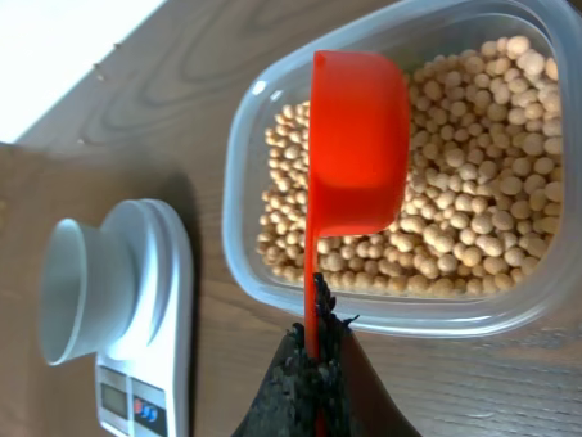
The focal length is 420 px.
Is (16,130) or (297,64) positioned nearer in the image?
(297,64)

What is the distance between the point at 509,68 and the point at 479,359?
0.406ft

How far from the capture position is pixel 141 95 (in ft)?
1.616

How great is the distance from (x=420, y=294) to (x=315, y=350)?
75mm

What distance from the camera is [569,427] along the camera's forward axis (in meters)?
0.157

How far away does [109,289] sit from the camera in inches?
12.89

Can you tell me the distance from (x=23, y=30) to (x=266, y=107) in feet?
1.674

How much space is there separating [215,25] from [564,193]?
360 mm

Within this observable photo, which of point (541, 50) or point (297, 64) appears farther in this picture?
point (297, 64)

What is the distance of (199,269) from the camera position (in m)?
0.356

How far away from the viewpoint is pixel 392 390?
21.4 cm

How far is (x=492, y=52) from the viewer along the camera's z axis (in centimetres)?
14.6

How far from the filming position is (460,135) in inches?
6.11

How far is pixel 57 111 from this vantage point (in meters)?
0.749

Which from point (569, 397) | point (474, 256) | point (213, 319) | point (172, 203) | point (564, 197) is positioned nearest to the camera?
point (564, 197)

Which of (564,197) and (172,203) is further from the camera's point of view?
(172,203)

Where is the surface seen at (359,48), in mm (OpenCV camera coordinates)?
(28, -70, 170)

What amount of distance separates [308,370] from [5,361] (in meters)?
0.917

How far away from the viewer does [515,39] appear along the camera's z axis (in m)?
0.136

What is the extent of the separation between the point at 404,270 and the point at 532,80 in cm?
8.0

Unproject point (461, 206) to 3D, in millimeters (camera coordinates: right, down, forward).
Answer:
(61, -4, 147)

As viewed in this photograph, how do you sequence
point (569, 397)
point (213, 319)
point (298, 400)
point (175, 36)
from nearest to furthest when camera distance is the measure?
point (298, 400), point (569, 397), point (213, 319), point (175, 36)

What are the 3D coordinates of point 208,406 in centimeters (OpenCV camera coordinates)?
(-6.3, 14.6, 32.5)
